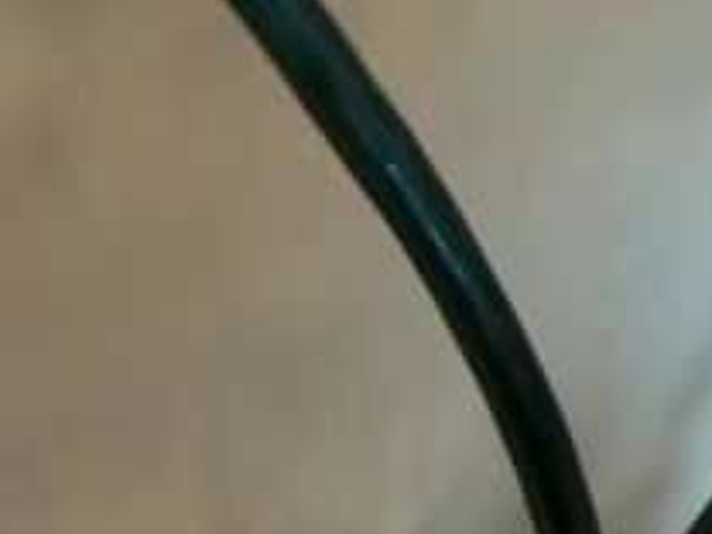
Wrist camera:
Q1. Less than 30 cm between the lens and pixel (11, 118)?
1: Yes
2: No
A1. 2: No

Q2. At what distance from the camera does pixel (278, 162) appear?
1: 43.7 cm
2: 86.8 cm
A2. 1: 43.7 cm

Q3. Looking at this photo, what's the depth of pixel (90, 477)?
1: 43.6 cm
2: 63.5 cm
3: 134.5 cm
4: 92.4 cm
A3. 1: 43.6 cm

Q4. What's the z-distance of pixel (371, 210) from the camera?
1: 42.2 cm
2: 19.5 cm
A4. 1: 42.2 cm

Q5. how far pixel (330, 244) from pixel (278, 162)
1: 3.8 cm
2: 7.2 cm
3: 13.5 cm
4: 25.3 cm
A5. 1: 3.8 cm

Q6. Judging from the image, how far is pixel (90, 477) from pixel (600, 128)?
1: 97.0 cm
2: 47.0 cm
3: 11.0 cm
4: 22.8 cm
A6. 4: 22.8 cm

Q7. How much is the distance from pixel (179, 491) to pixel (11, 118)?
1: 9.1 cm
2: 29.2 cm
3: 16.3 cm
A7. 3: 16.3 cm

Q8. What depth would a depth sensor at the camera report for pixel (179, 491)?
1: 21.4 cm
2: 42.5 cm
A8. 2: 42.5 cm

